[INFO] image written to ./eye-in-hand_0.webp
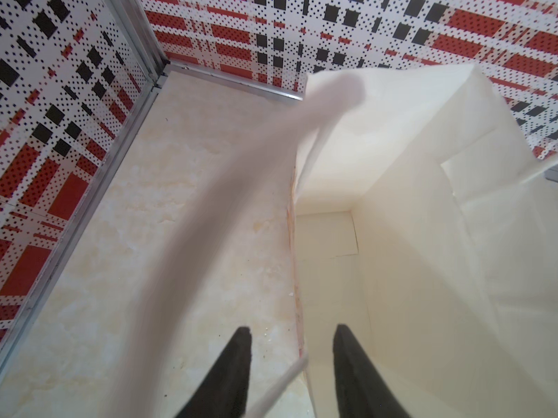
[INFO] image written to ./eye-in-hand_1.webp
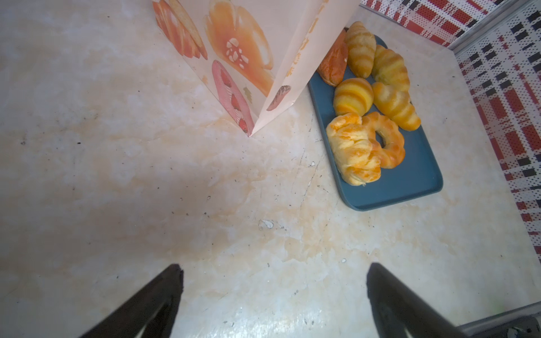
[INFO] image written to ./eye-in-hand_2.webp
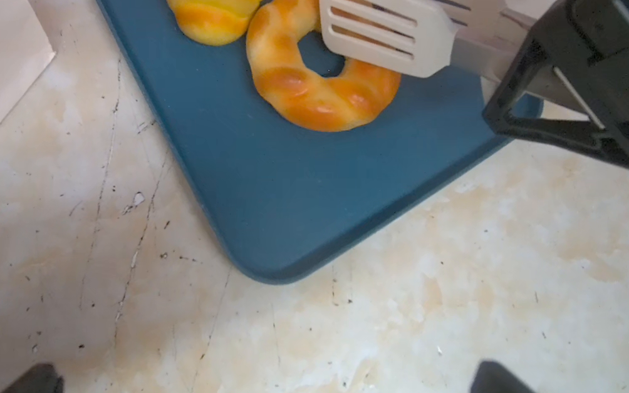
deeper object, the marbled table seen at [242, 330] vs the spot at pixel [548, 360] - The spot at pixel [548, 360]
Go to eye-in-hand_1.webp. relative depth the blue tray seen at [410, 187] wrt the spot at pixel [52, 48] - 0.141 m
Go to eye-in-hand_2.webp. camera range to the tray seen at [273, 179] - 0.268 m
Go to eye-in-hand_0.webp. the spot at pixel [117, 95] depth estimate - 0.448 m
